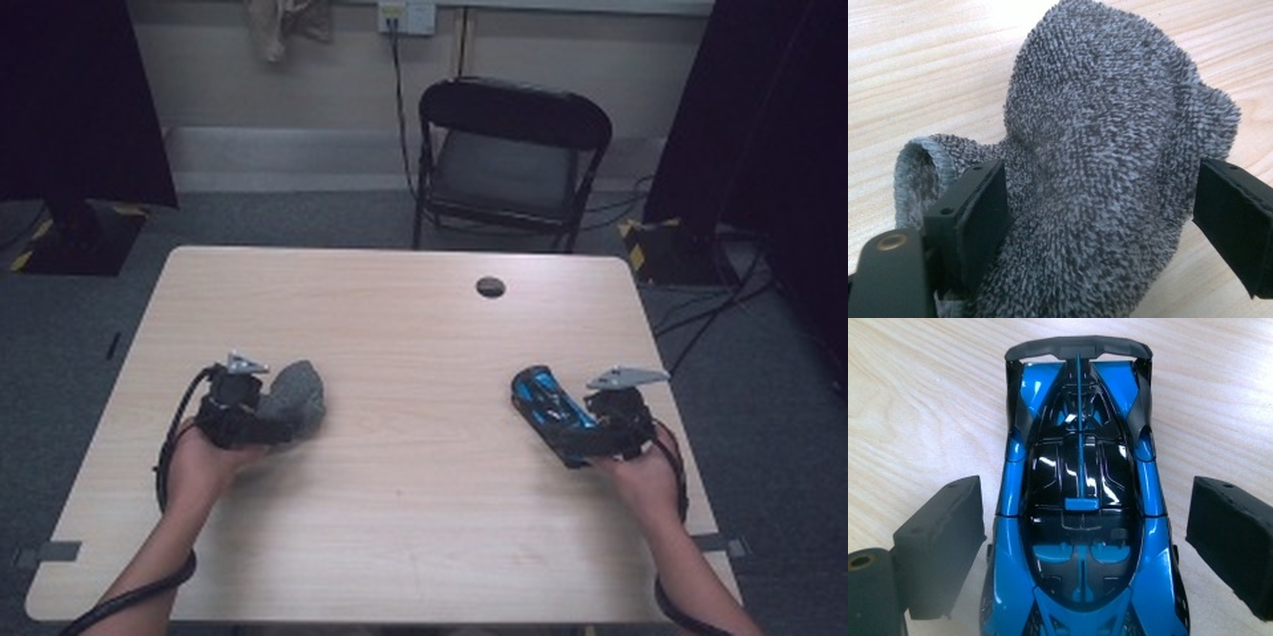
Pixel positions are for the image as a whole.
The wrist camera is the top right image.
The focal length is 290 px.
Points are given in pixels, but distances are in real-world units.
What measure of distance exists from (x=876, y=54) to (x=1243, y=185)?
0.611ft

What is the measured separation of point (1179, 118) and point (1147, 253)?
4.3 centimetres

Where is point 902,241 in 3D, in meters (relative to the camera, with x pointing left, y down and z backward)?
(0.033, 0.017, -0.062)

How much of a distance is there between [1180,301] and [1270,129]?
107mm

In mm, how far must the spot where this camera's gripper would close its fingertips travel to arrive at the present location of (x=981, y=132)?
69

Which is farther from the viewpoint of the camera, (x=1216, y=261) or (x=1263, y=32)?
(x=1263, y=32)

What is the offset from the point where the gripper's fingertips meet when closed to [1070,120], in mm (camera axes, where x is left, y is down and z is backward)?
(12, -19, 30)

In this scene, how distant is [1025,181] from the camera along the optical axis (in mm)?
100

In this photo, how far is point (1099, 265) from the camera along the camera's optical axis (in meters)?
0.068

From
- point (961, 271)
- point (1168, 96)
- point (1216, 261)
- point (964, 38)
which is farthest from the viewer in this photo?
point (964, 38)

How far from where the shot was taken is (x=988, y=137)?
14.7 cm

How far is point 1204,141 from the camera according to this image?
8.8cm

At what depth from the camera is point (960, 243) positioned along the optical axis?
63 millimetres

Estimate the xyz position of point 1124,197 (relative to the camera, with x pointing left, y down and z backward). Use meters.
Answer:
(-0.016, 0.010, -0.071)

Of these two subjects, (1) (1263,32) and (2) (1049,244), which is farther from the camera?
(1) (1263,32)

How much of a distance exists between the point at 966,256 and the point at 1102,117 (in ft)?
0.160

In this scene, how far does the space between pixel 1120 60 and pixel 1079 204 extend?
0.048m

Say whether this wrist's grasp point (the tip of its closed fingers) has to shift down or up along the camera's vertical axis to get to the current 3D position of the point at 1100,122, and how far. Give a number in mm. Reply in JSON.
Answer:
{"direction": "up", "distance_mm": 18}

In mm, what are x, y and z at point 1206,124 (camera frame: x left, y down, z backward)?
(-45, -11, -87)

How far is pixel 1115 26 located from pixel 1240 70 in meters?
0.117

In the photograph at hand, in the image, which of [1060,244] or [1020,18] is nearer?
[1060,244]

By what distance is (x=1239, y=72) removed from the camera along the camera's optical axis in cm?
16.8

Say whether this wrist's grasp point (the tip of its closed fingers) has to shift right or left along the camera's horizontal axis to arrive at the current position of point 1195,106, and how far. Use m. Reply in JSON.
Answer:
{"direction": "right", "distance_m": 0.027}

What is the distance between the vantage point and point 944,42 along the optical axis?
16.9 centimetres

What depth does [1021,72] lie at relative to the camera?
0.325ft

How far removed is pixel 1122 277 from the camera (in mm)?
69

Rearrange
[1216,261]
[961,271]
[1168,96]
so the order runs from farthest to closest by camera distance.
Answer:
[1216,261] > [1168,96] > [961,271]
